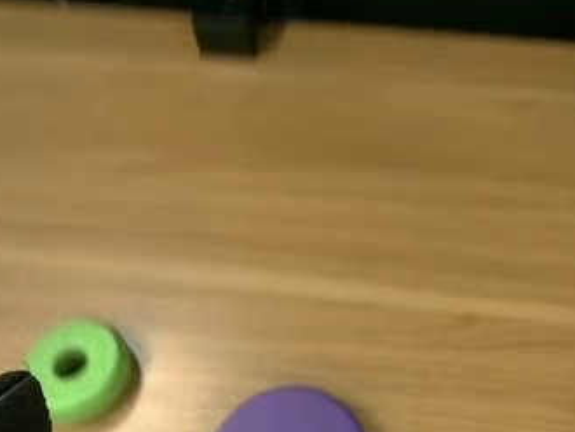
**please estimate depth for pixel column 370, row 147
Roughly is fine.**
18 inches

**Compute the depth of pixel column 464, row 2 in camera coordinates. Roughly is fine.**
23 inches

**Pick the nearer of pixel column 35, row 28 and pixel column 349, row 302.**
pixel column 349, row 302

